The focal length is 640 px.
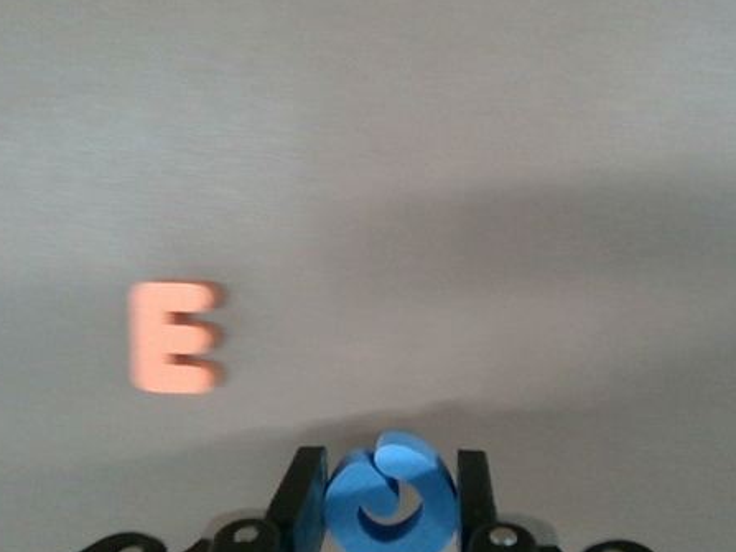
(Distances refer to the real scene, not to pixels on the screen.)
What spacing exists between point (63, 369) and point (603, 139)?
0.561 feet

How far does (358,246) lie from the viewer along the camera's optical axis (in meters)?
0.18

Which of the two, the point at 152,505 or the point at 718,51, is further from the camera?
the point at 152,505

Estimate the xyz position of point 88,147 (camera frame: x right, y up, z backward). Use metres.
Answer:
(-0.079, 0.036, -0.187)

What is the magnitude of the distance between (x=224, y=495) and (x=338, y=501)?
0.06m

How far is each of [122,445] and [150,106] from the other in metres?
0.10

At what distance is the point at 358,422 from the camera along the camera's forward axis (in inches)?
7.55

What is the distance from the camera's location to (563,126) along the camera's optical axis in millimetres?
177

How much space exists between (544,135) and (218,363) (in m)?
0.12

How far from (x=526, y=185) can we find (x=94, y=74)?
125 mm

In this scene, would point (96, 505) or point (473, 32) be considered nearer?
point (473, 32)

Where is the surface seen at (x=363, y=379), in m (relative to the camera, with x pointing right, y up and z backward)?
(-0.001, -0.030, -0.190)

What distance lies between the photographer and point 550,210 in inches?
7.10

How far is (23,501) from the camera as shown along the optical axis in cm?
20.2

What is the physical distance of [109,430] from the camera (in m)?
0.20

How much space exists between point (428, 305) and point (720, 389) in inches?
3.63

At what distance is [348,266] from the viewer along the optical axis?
0.611ft

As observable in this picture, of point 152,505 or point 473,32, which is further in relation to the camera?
point 152,505

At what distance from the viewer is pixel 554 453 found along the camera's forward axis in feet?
0.62

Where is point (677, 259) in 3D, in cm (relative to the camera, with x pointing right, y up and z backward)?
(9.1, 0.5, -18.0)

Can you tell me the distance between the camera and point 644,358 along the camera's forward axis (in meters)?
0.18
